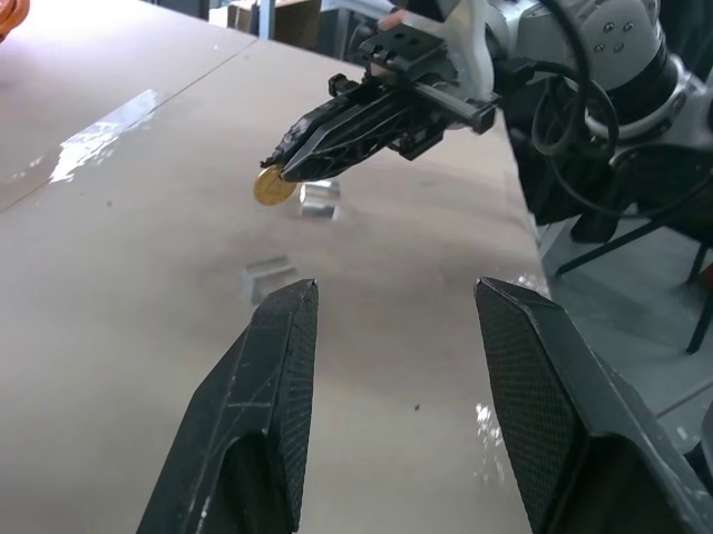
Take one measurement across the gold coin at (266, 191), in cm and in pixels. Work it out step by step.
Real size ≈ 1.7 cm
Opposite edges: (257, 200), (282, 178)
Size in the image = √((282 - 257)² + (200 - 178)²) = 33 px
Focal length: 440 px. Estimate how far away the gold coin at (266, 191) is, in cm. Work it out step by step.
Depth = focal length · real size / size in the image = 440 · 1.7 / 33 = 22.7 cm
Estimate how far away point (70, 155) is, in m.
0.326
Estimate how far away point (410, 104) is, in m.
0.226
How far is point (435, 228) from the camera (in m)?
0.367
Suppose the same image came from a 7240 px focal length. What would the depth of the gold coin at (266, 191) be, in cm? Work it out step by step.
Depth = focal length · real size / size in the image = 7240 · 1.7 / 33 = 373.0 cm
